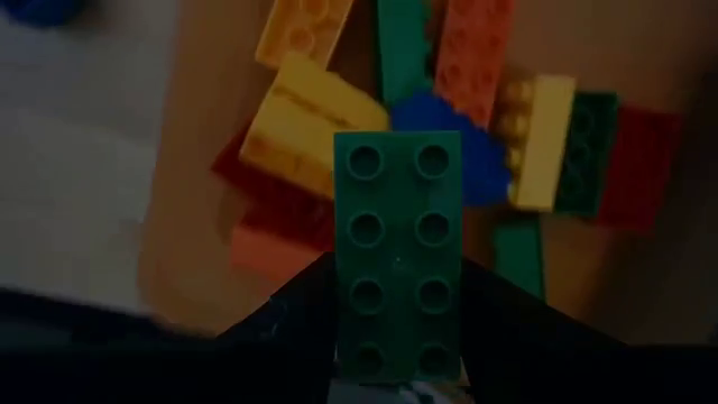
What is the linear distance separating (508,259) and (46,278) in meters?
0.266

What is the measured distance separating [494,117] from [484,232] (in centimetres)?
6.8

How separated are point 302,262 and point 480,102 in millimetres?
119

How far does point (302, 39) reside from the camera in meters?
0.171

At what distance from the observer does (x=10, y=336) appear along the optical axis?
216mm

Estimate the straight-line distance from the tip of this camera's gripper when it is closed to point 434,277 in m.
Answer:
0.022

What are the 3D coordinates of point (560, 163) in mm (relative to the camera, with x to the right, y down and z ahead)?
(99, -20, 181)

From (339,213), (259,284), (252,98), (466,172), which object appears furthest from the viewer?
(259,284)

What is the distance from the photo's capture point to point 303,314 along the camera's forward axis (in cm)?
6.7

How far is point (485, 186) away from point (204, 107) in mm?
151

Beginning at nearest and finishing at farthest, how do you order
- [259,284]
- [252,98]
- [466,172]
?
[466,172]
[252,98]
[259,284]

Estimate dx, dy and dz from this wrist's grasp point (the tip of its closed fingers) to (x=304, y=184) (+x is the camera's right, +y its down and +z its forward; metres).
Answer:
(-0.037, -0.027, 0.061)

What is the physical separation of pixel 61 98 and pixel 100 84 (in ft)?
0.072

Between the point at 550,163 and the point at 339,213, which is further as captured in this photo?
the point at 550,163

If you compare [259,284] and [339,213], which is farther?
[259,284]

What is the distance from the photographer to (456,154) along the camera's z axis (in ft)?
0.285

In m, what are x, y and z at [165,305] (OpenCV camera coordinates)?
(-0.119, 0.062, 0.219)

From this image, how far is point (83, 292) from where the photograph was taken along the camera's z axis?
214mm

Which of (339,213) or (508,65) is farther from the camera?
(508,65)

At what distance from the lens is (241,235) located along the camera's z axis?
178 millimetres

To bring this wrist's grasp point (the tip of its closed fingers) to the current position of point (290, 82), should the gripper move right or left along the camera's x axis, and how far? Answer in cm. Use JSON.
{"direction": "left", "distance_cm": 4.1}

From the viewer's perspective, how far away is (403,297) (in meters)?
0.090

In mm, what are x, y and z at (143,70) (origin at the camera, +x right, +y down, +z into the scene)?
(-113, -69, 187)

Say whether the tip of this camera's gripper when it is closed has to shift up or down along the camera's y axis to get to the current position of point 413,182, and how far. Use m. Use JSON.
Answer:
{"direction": "up", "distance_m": 0.024}

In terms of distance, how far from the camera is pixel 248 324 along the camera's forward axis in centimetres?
6.4

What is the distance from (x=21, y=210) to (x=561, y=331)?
263mm

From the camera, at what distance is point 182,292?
0.218 meters
